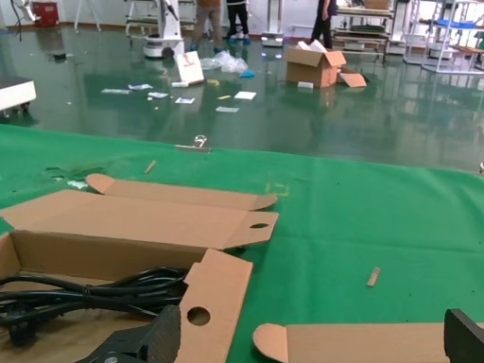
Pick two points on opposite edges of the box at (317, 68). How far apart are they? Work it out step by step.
Actual size ≈ 55.8 cm
Edges: (287, 66), (336, 70)
Size in the image = √((336 - 287)² + (70 - 66)²) = 49 px
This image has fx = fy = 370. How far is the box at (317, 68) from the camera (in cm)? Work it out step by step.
Distance = focal length · actual size / size in the image = 370 · 55.8 / 49 = 421.3 cm
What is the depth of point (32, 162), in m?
0.653
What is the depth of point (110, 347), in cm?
11.2
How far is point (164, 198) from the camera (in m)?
0.572
